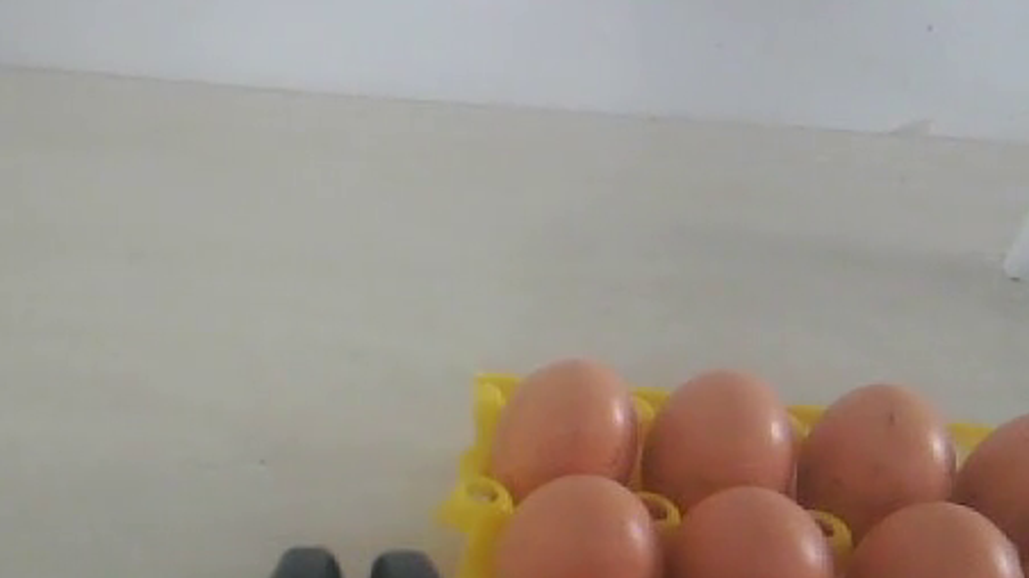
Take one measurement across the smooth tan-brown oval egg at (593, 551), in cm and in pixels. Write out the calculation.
True size ≈ 4.1 cm
Endpoints: (495, 551), (659, 551)
Size in pixels = 659 − 495 = 164 px
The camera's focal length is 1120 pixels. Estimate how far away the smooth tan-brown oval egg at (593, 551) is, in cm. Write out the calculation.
Depth = focal length × true size ÷ size in pixels = 1120 × 4.1 ÷ 164 = 28.0 cm
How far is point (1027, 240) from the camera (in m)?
0.55
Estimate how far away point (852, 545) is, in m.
0.31
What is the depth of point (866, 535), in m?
0.31
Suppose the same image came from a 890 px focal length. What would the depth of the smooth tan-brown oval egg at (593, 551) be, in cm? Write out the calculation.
Depth = focal length × true size ÷ size in pixels = 890 × 4.1 ÷ 164 = 22.2 cm
